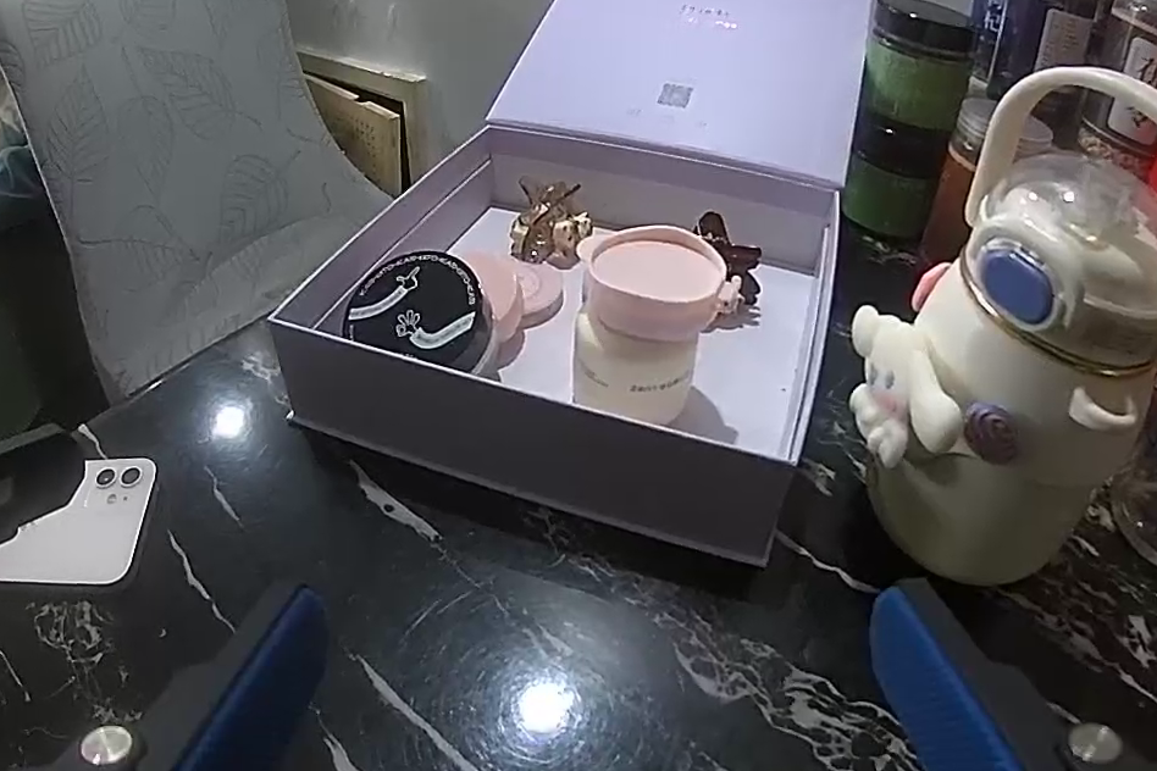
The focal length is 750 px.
To get the white phone onto the pink lid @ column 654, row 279, is the required image direction down or up?
[a] down [b] up
-> b
can you tell me if the white phone is down or up from the black round compact in the picture?
[a] down [b] up
-> a
Left or right: which way does the pink lid travel to reach the black round compact in this shot?
[a] left [b] right
-> a
Is the pink lid skinnier than 100 mm?
[a] Yes [b] No
-> a
Looking at the picture, would you say the white phone is left or right of the pink lid?
[a] left [b] right
-> a
